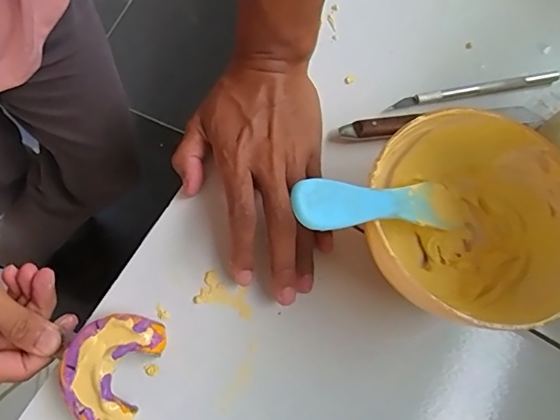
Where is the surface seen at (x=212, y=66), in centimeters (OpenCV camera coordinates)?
(-20.2, -42.2, 141.6)

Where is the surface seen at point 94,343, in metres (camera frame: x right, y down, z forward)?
(-0.112, 0.080, 0.288)

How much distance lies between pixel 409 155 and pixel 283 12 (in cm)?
11.9

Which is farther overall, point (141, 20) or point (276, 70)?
point (141, 20)

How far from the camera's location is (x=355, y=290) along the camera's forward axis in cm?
34.0

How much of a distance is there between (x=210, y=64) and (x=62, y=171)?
0.83 meters

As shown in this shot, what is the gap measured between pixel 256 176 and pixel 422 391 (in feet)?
0.56

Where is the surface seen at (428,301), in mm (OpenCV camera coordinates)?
(75, 47, 267)

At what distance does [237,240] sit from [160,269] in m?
0.06

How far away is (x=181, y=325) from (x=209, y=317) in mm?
19

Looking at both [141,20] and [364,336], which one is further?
[141,20]

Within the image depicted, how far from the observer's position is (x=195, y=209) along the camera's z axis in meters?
0.34

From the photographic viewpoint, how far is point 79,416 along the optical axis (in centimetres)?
27.5

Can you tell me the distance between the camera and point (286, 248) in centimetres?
30.7

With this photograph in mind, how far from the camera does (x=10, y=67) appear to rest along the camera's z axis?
0.47 metres

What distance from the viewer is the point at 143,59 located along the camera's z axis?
146.1 cm

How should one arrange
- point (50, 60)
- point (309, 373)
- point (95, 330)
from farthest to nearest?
point (50, 60) > point (309, 373) > point (95, 330)

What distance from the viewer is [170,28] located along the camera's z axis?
1.44 metres

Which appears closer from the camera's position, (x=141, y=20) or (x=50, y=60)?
(x=50, y=60)

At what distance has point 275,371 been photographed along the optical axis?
0.32 meters

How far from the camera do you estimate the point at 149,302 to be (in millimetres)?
319

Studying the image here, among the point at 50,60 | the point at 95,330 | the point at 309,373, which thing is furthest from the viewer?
the point at 50,60

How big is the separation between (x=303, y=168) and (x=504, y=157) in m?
0.12
